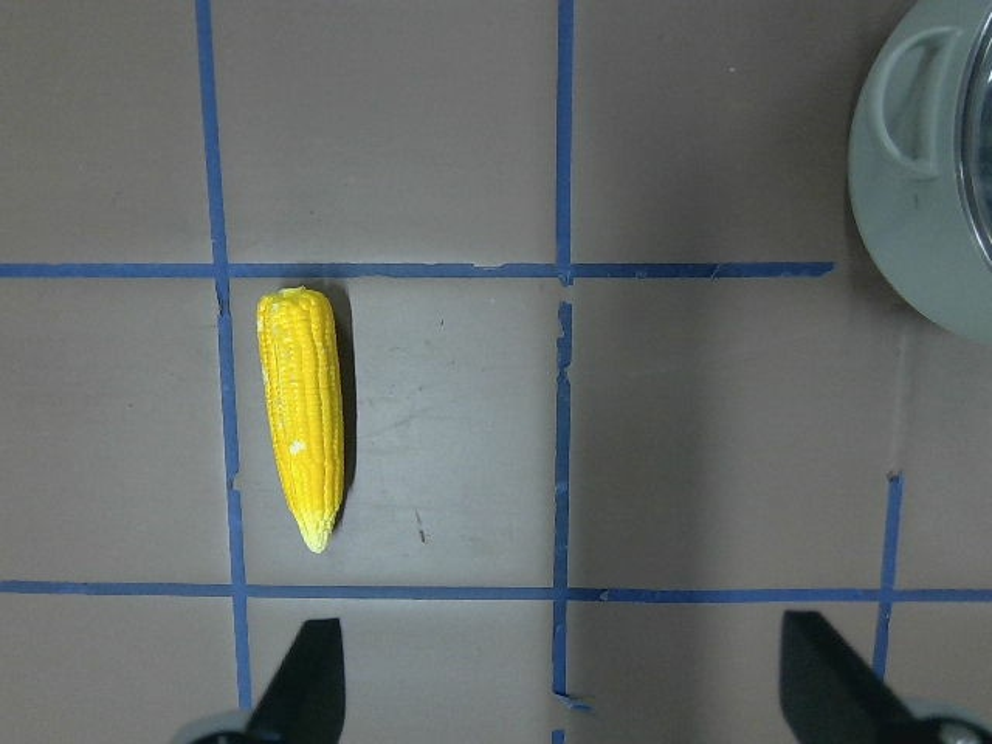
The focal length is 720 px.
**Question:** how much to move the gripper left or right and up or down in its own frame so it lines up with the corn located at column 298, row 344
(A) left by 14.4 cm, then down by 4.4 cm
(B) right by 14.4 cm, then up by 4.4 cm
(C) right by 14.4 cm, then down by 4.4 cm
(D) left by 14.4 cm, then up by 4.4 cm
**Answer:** D

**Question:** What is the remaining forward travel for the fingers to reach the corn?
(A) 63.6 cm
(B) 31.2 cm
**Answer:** B

